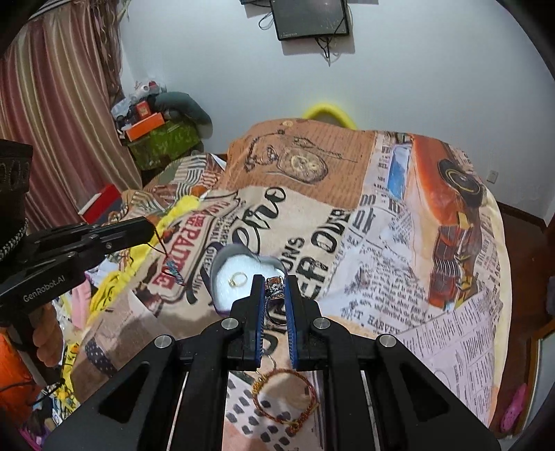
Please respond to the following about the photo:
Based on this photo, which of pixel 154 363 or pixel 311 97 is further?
pixel 311 97

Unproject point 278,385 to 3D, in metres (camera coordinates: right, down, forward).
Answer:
(0.008, 0.150, 0.166)

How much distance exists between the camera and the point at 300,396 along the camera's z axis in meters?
0.156

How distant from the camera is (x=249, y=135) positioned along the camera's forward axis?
0.591 m

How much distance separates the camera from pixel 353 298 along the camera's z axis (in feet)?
0.760

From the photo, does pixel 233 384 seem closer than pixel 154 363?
No

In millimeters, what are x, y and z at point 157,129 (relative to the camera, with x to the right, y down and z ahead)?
(-799, -706, 1250)

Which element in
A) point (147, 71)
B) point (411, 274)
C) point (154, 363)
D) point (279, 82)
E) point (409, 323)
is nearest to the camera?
point (154, 363)

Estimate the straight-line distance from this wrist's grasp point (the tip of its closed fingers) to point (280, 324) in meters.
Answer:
0.125

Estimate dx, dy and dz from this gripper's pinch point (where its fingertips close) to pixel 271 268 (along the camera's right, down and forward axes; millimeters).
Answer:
(1, 15, 152)

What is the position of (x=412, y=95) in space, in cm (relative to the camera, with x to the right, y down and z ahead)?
(79.4, -74.5, 82.2)

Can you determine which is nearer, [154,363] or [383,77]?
[154,363]

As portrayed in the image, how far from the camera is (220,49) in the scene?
40.71 inches

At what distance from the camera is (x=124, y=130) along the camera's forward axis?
121.0 centimetres

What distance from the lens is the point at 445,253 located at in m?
0.314

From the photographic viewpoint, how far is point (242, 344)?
72 millimetres

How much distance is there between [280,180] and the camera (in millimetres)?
441

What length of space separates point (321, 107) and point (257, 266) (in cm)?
118.1

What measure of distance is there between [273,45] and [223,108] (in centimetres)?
61.7

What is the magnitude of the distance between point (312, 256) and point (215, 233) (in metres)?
0.161

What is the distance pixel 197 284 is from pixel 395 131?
1.312 metres

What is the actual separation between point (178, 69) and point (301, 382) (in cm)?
192.0

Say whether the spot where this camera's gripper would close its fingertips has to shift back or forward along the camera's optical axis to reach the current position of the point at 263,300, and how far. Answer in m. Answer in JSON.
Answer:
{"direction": "back", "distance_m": 0.033}

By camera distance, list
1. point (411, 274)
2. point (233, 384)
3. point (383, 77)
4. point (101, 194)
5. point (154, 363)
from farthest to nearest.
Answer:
point (101, 194) > point (383, 77) > point (411, 274) > point (233, 384) > point (154, 363)

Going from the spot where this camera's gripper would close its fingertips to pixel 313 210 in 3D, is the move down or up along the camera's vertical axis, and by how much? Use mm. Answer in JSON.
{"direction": "up", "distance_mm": 71}

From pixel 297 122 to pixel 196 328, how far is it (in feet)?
2.128

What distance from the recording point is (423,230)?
33.8 centimetres
